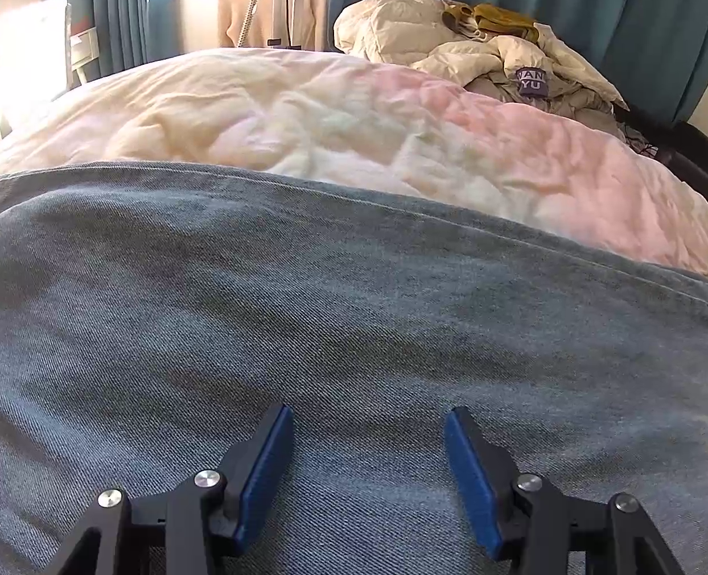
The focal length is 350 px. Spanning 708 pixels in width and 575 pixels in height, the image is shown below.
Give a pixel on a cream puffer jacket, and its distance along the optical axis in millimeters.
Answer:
(480,50), 739 millimeters

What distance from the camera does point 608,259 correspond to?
0.193 metres

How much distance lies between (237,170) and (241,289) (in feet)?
0.266

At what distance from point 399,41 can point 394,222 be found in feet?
2.676

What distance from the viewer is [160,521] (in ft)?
0.199

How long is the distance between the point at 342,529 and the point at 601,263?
21.8 centimetres

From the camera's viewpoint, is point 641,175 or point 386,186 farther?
point 641,175

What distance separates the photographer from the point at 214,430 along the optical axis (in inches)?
4.21

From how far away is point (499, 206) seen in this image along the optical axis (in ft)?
0.816

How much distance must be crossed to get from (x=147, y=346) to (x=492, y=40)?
3.464ft

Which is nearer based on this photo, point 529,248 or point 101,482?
point 101,482

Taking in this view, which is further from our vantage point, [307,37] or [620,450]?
[307,37]

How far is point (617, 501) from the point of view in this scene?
5.5 cm

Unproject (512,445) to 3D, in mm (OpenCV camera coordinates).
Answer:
(62, 61, 117)

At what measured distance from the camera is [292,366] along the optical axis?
0.127 m

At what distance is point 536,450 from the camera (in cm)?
11.5

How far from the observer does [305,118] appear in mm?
265

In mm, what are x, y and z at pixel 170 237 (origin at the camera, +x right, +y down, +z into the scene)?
(-84, -25, 144)
